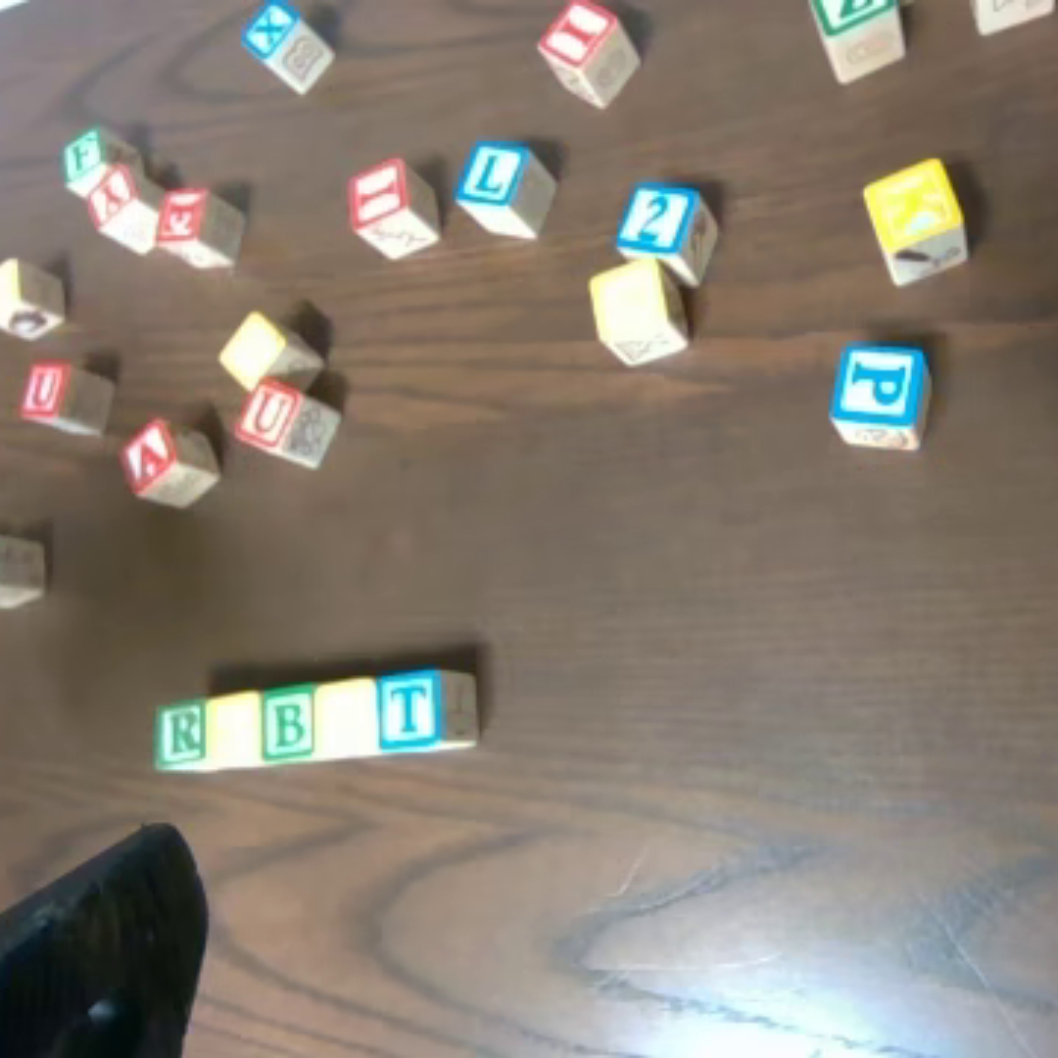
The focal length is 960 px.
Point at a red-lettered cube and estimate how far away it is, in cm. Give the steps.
Pixel: (392, 195)
Endpoints: (354, 230), (432, 191)
Span in pixels = sqrt((432 - 354)^2 + (230 - 191)^2) = 87 px
True span: about 4.2 cm
Distance = focal length * true span / span in pixels = 960 * 4.2 / 87 = 46.3 cm
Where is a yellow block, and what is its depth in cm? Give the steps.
Pixel: (915, 210)
Endpoints: (874, 220), (951, 191)
Span in pixels = sqrt((951 - 874)^2 + (220 - 191)^2) = 82 px
True span: about 2.9 cm
Distance = focal length * true span / span in pixels = 960 * 2.9 / 82 = 34.0 cm
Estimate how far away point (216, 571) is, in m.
0.474
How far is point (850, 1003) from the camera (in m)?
0.330
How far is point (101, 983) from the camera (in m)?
0.081
